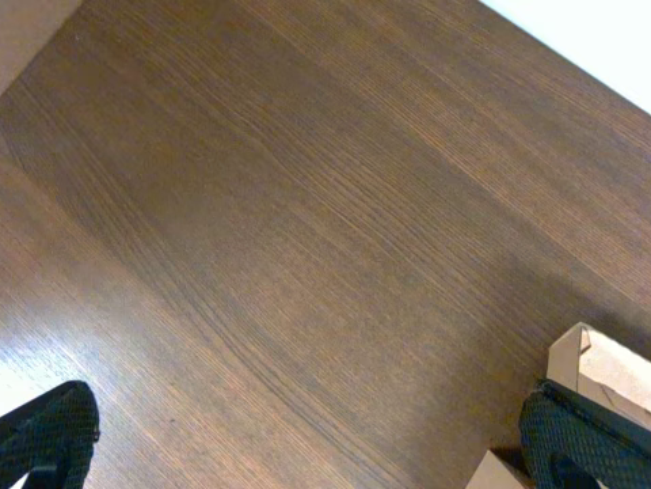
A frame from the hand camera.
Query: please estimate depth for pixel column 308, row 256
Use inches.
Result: 16.4 inches
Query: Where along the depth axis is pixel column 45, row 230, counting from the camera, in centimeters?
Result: 43.9 centimeters
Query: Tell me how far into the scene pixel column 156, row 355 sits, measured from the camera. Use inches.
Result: 16.3 inches
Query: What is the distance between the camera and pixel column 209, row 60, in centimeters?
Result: 45.2 centimeters
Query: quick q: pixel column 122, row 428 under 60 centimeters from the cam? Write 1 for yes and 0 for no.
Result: 1
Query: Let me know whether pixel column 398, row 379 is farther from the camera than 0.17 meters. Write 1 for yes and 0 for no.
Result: 1
